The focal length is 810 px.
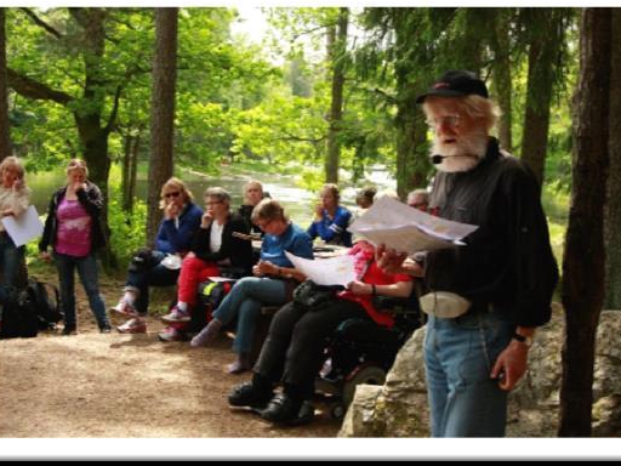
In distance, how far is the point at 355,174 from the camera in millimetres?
12035

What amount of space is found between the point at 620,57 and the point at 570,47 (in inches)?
101

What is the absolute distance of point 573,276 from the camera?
3.28m

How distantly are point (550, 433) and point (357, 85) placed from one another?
10649 millimetres

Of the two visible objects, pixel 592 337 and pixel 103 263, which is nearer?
pixel 592 337

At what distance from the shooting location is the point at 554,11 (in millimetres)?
6511

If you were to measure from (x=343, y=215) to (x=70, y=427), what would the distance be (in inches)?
169

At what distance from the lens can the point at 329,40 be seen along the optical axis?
19584mm

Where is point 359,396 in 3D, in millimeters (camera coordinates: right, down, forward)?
(278, 922, 4591)

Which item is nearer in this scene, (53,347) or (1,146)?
(53,347)

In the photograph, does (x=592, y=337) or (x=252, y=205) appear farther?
(x=252, y=205)

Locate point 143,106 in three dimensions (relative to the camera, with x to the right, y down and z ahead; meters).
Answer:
(-3.07, -2.34, 14.97)

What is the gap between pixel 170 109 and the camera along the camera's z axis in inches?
402

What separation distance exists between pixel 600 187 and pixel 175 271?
17.3ft

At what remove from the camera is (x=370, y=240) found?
111 inches

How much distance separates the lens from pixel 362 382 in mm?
5337

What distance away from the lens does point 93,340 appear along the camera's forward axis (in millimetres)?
7037

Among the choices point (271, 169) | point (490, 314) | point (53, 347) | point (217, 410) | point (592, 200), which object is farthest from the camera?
point (271, 169)

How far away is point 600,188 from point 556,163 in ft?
49.0

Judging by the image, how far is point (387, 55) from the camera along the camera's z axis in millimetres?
8735

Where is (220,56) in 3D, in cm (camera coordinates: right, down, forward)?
(-167, -326, 1500)

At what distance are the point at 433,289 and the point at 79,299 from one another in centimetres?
990

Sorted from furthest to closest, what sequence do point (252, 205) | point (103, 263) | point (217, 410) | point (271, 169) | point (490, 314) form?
point (271, 169) → point (103, 263) → point (252, 205) → point (217, 410) → point (490, 314)
